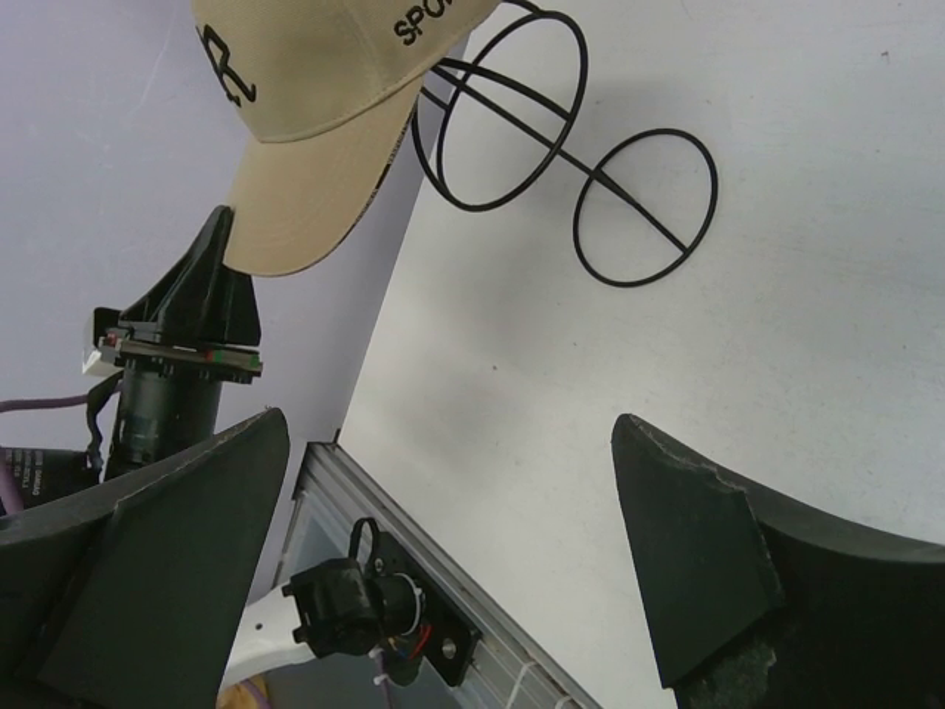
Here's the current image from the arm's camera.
### L/R offset to the tan hat from the tips? Use a full sentence.
To line the gripper up with the tan hat, it needs to move 2.8 inches to the left.

### What distance is the tan hat from the camera at? Use a full sentence.
In camera coordinates, the tan hat has a depth of 11.4 inches.

